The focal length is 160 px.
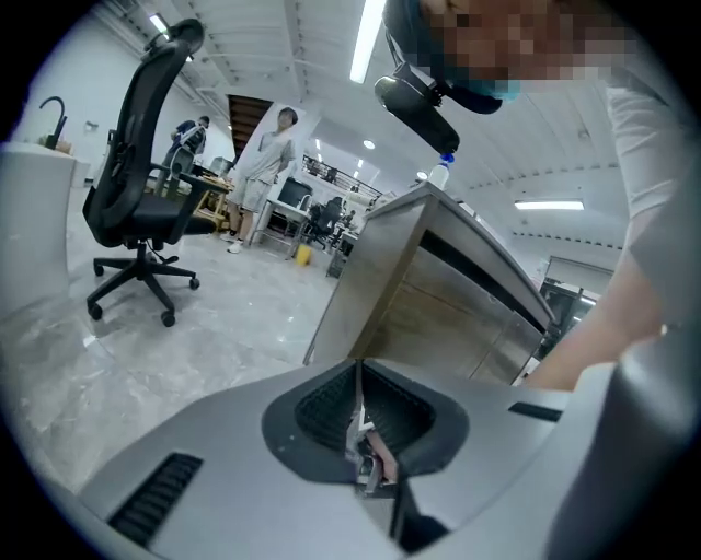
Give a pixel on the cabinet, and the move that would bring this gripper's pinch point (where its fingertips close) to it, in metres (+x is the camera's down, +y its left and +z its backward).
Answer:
[438,295], offset (-0.025, -0.142, -0.161)

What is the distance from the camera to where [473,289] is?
0.28 meters

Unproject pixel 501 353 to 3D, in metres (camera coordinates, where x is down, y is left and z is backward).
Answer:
(0.227, -0.449, -0.378)

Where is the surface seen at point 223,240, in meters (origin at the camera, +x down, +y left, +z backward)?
(-0.533, 1.738, -1.858)

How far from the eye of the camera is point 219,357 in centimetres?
52.9

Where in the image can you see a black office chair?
(142, 196)

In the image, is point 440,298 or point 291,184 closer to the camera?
point 440,298

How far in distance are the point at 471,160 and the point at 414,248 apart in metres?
3.31

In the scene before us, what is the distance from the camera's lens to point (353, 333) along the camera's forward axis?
0.963 ft

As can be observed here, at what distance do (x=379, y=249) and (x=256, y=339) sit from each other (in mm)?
769

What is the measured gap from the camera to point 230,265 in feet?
4.38

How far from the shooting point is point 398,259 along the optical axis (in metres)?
0.24

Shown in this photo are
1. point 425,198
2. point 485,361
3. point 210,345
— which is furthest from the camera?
point 210,345

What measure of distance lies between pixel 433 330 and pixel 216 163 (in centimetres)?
497.8

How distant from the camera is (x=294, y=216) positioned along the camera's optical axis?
2.47 meters

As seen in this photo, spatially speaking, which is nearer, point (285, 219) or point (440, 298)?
point (440, 298)

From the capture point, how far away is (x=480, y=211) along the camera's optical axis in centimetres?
314.4

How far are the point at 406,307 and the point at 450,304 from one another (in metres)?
0.10

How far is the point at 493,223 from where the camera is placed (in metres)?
3.25
